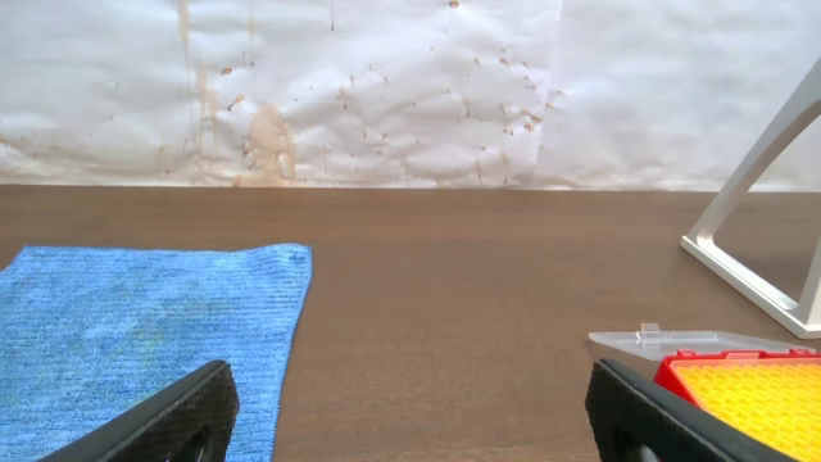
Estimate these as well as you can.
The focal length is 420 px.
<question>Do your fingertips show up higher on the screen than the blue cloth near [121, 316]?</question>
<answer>no</answer>
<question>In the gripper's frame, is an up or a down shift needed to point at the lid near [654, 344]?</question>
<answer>down</answer>
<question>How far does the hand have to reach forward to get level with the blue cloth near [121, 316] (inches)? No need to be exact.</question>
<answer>8 inches</answer>
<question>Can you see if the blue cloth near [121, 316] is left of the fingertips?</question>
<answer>yes</answer>
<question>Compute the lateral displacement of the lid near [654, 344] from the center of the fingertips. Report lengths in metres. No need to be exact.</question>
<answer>right by 0.20 metres</answer>
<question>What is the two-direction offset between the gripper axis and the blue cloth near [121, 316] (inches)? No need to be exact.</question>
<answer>left by 10 inches, down by 6 inches</answer>
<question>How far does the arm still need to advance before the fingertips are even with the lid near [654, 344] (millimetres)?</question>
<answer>215 millimetres</answer>
